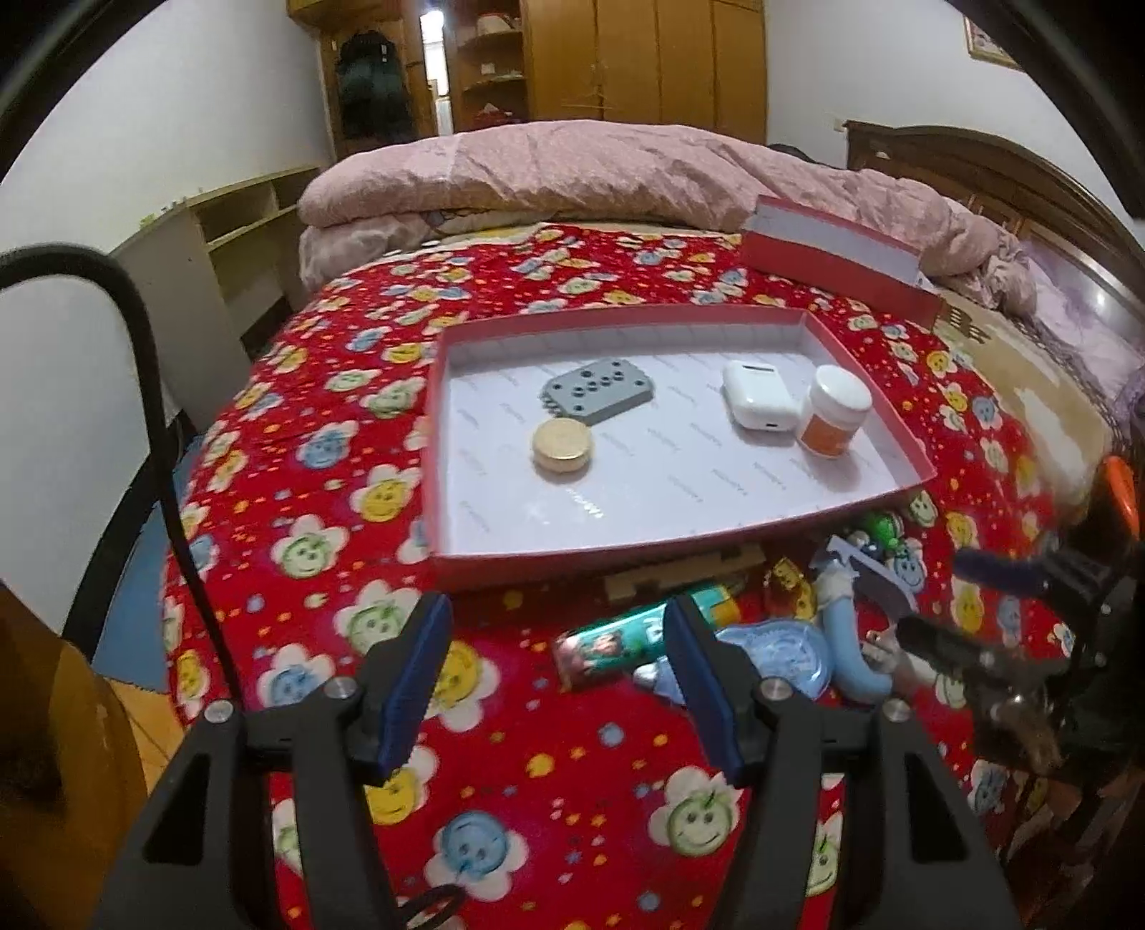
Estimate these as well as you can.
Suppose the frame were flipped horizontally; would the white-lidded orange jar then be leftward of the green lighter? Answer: yes
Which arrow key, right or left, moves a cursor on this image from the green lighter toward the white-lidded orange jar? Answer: right
